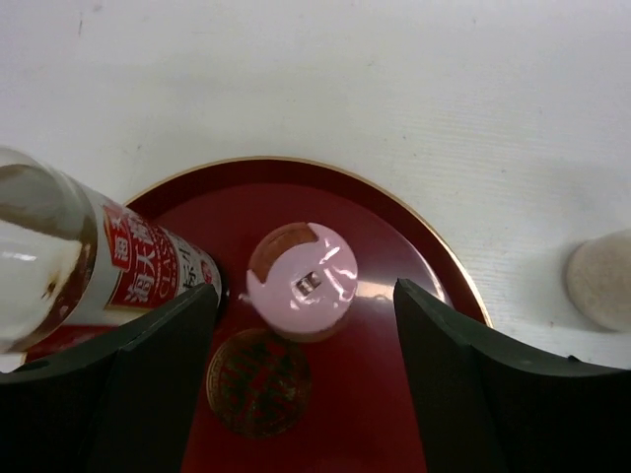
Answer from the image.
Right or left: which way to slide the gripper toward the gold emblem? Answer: Left.
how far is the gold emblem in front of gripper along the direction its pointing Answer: Roughly 0.6 inches.
